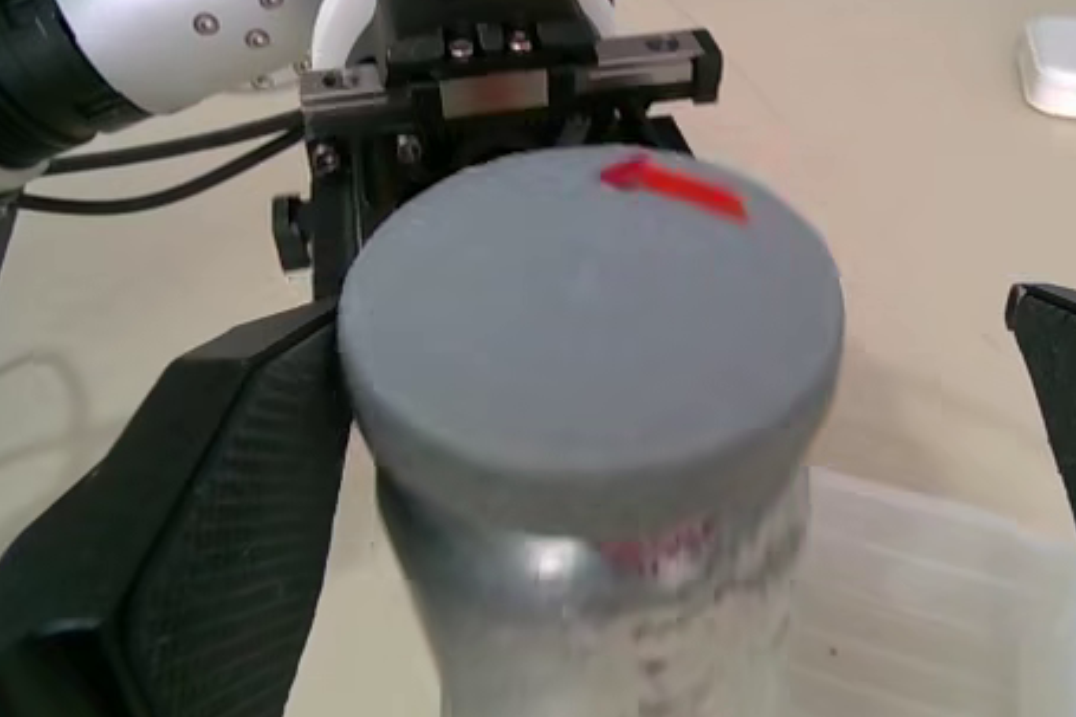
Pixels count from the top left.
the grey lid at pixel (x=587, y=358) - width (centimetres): 4.6
